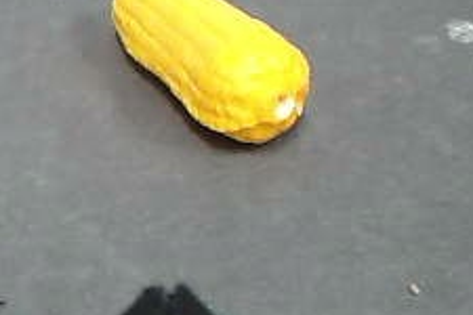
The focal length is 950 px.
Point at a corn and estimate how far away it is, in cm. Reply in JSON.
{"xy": [236, 72], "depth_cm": 35.5}
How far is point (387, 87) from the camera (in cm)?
41.0
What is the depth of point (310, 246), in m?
0.32
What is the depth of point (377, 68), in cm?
42.5
